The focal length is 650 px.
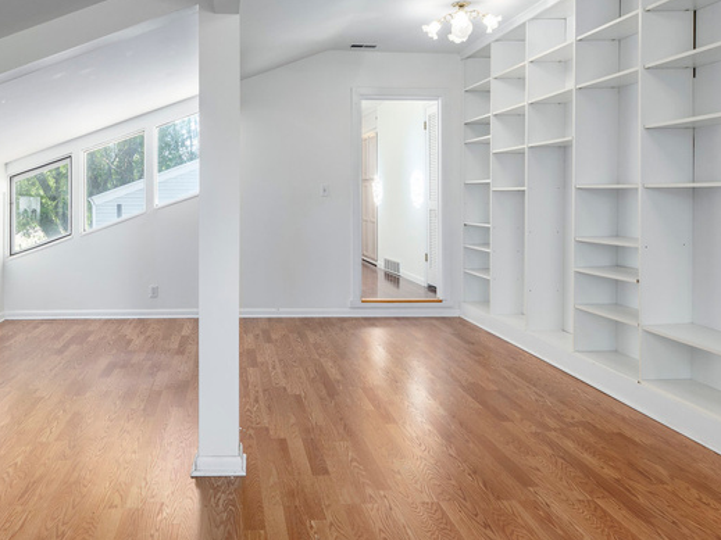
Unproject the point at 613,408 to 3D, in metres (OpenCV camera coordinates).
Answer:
(1.39, 0.77, 4.19)

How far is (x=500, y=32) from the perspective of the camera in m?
5.71

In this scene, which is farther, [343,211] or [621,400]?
[343,211]

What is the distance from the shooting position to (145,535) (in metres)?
2.41

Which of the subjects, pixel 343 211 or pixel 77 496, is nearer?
pixel 77 496

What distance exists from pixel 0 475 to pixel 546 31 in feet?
15.4

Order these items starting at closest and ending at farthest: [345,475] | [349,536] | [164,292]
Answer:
1. [349,536]
2. [345,475]
3. [164,292]

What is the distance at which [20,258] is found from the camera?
6.05 m

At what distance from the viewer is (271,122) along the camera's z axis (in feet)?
20.7

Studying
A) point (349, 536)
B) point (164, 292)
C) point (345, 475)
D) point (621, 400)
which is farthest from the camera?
point (164, 292)

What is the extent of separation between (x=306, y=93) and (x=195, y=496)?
451cm

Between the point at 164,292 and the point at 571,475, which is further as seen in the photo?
the point at 164,292

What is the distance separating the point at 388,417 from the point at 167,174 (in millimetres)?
3807

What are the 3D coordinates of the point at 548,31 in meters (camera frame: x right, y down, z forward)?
(1.38, -1.83, 5.14)

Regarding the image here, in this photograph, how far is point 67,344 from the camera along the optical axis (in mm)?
5201

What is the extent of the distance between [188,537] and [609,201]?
3703 millimetres

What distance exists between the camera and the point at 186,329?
600 centimetres

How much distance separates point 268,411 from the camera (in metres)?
3.84

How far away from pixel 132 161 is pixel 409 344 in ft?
10.7

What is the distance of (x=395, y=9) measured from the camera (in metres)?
4.85

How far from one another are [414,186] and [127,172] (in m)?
4.01

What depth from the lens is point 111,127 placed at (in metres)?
6.21

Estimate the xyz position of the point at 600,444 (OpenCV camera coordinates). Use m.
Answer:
(1.13, 0.83, 3.60)
